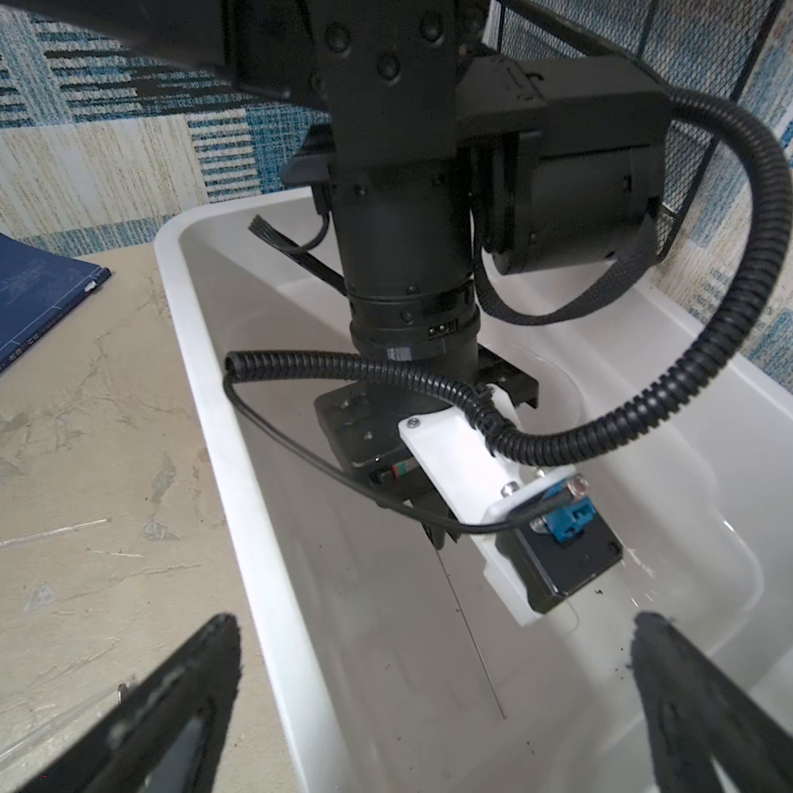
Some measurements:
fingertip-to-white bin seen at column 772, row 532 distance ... 211 millimetres
